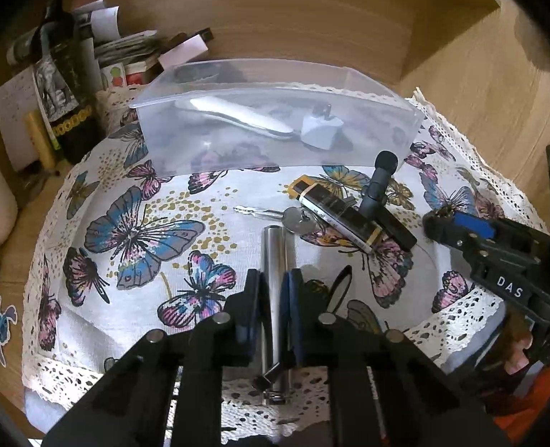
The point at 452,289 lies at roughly 12.9 cm from the camera.
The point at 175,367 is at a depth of 5.9 cm.
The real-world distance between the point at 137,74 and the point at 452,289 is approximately 42.8 cm.
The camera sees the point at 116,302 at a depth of 10.4 cm.
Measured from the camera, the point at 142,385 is 4.0 cm away.
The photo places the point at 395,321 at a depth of 11.5 cm.
